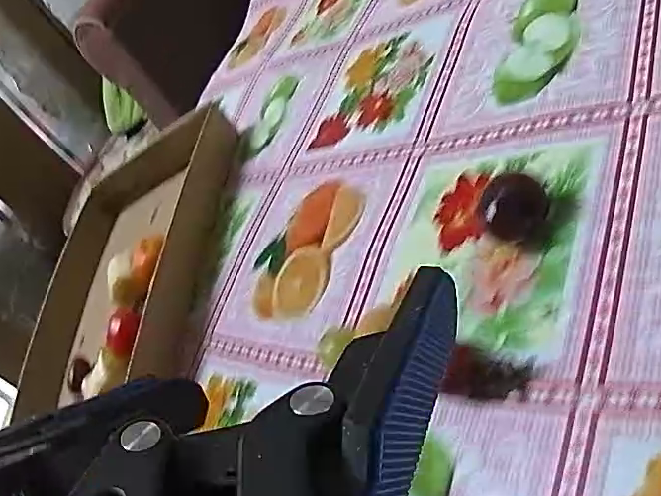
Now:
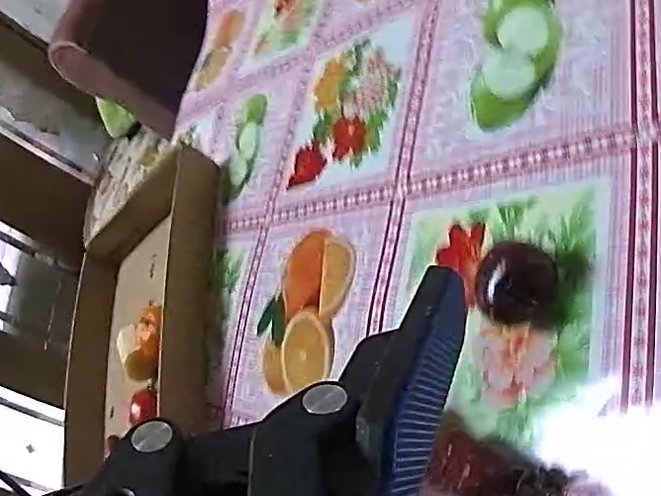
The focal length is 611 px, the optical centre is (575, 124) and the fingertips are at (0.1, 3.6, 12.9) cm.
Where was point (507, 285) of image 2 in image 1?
[507, 200]
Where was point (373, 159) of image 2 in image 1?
[396, 126]
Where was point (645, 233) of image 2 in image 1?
[628, 179]
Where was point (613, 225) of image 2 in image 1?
[602, 173]
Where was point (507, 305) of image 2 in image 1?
[504, 217]
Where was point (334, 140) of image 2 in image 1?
[361, 111]
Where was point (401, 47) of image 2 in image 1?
[435, 40]
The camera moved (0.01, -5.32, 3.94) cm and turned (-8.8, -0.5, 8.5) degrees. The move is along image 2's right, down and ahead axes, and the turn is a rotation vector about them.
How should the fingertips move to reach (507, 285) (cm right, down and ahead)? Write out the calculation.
Same point in image 1: (507, 200)
Lens distortion: small
With the camera's turn undone = (507, 200) rotated by (8.8, 0.5, -8.5) degrees = (518, 115)
Parallax in y = 115 - 285 = -170 px
Pixels from centre = 115 - 124 = -9 px
Depth = (focal length * move down - pixels from centre * move ahead) / parallax = (611 * (-5.32) - (-9) * 3.94) / (-170) = (-3250.52 - (-35.46)) / (-170) = -3215.06 / (-170) = 18.9 cm
Right of the camera = (x - centre x) * depth / focal length = (507 - 575) * 18.9 / 611 = -2.1 cm
Down from the camera = (y - centre y) * depth / focal length = (285 - 124) * 18.9 / 611 = 5.0 cm
Offset = (right, down, depth) - fingertips = (-2.1, 5.0, 18.9) - (0.1, 3.6, 12.9) = (-2.2, 1.4, 6.0) cm
Between the fingers? no
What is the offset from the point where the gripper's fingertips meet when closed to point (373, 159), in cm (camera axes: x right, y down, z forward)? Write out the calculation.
Same point in image 1: (396, 126)
Lens distortion: small
With the camera's turn undone = (396, 126) rotated by (8.8, 0.5, -8.5) degrees = (396, 58)
Parallax in y = 58 - 159 = -101 px
Pixels from centre = 58 - 124 = -66 px
Depth = (focal length * move down - pixels from centre * move ahead) / parallax = (611 * (-5.32) - (-66) * 3.94) / (-101) = (-3250.52 - (-260.04)) / (-101) = -2990.48 / (-101) = 29.6 cm
Right of the camera ~ -10.2 cm
Down from the camera ~ 1.8 cm
Offset = (right, down, depth) - fingertips = (-10.2, 1.8, 29.6) - (0.1, 3.6, 12.9) = (-10.3, -1.8, 16.7) cm
Between the fingers? no
